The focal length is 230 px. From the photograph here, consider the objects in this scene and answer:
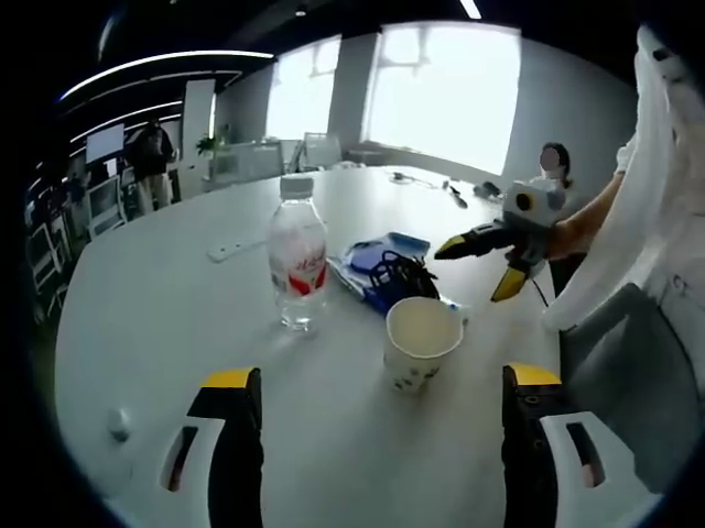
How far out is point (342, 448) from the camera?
15.7 cm

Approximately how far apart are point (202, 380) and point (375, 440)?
0.613ft

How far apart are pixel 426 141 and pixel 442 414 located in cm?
268.0

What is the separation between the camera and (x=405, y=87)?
2.08 metres

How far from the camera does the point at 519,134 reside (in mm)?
1613

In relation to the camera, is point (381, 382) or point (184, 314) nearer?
point (381, 382)

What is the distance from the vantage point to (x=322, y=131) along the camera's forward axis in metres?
2.96

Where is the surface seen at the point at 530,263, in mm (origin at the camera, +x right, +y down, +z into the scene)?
(179, -9, 228)

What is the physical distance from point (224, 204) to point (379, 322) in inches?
26.06

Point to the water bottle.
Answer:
(300,266)

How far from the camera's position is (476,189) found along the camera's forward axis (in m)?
1.29

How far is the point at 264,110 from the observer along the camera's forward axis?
3.34m

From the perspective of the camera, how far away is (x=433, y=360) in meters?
0.16

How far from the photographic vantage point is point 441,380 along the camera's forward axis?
0.23m

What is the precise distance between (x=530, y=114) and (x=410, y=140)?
1399 mm

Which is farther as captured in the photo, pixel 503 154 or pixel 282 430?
pixel 503 154

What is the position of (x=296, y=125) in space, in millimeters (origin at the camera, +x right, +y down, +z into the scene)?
(-1278, -2385, 3142)

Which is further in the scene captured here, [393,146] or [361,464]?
[393,146]

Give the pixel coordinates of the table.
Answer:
(164, 319)
